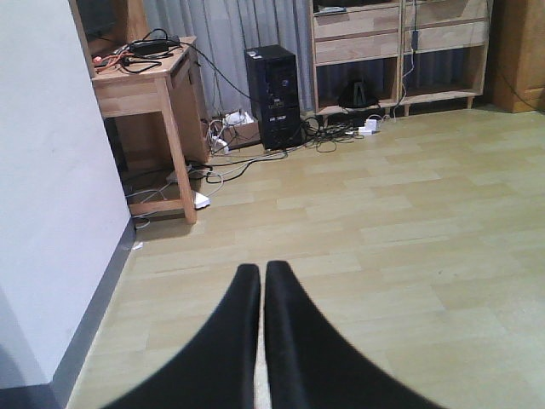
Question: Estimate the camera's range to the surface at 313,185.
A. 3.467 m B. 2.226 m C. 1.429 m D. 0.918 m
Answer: B.

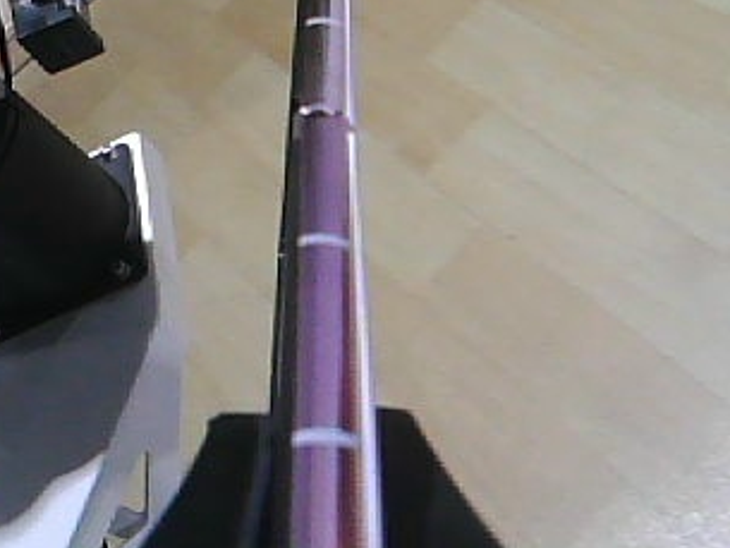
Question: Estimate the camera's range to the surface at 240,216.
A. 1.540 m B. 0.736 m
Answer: A.

